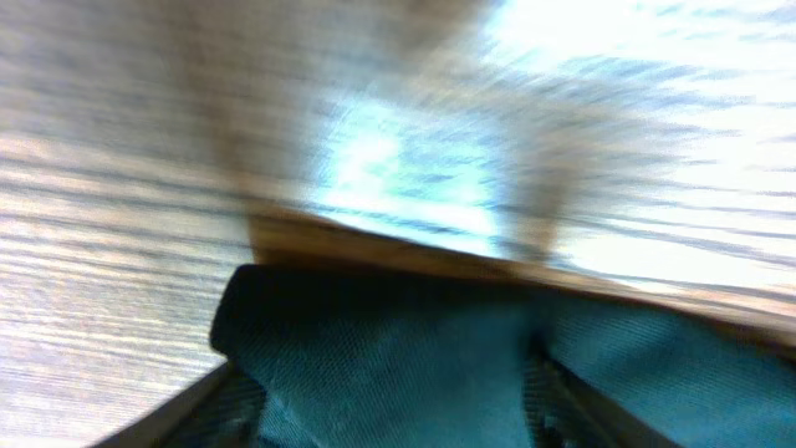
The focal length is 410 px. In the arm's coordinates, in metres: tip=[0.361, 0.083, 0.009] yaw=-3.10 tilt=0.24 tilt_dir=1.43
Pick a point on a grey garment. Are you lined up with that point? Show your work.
Grey garment: pixel (382, 355)
Going straight down, the gripper lands at: (395, 368)
Error right in the picture ≈ -0.003 m
Error up in the picture ≈ 0.005 m
Picture right, in the arm's axes = (cos(yaw), sin(yaw)) = (cos(-3.10), sin(-3.10)) = (-0.999, -0.042)
Picture up, in the arm's axes = (-sin(yaw), cos(yaw)) = (0.042, -0.999)
Move = error right · picture right + error up · picture up = -0.003 · (-0.999, -0.042) + 0.005 · (0.042, -0.999) = (0.003, -0.005) m
Goal = tip + move = (0.361, 0.083) + (0.003, -0.005) = (0.364, 0.078) m
Length of the move = √(0.003² + (-0.005)²) = 0.006 m
Lined up (within 0.02 m)? 0.006 < 0.02, so yes
